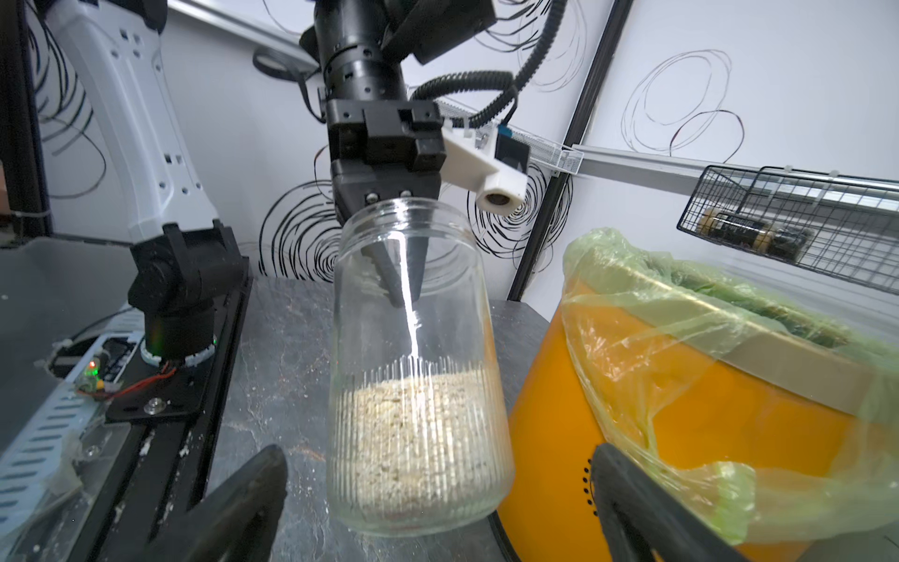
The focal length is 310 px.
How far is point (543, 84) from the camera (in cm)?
77.1
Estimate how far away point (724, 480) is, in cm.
17.3
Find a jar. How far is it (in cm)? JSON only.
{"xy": [419, 447], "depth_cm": 10.9}
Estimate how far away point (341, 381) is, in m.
0.128
